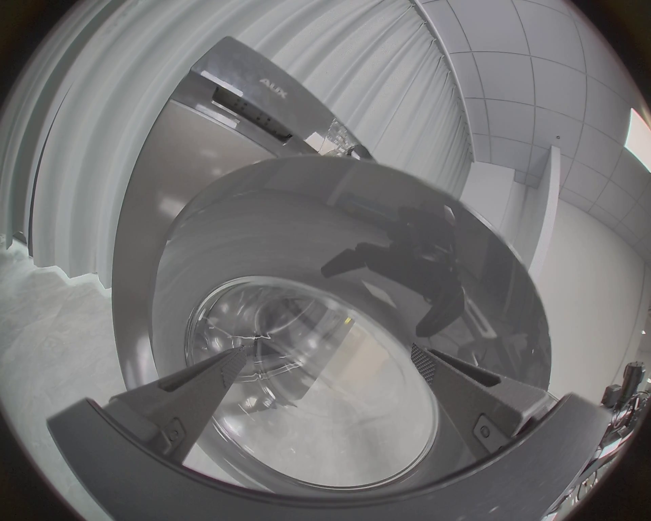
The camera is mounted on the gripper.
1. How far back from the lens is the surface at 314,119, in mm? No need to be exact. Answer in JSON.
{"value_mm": 223}
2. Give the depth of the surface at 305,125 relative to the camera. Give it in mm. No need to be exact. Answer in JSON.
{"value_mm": 217}
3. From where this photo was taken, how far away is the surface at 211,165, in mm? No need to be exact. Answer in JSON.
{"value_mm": 183}
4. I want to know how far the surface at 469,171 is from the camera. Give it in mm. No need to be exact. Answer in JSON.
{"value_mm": 2107}
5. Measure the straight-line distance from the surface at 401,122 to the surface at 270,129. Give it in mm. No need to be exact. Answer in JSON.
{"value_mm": 1303}
